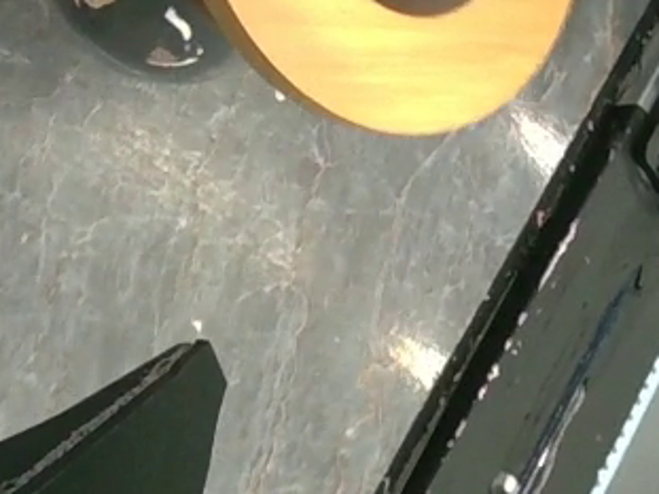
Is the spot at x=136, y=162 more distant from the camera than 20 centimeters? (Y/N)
Y.
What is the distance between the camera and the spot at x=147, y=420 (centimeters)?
It's about 12 centimeters away.
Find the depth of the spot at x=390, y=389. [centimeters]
About 43 centimeters.
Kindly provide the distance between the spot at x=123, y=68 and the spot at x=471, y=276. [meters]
Around 0.19 meters.
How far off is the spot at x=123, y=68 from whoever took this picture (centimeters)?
The camera is 34 centimeters from the spot at x=123, y=68.
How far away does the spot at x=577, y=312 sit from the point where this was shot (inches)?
I'd estimate 19 inches.
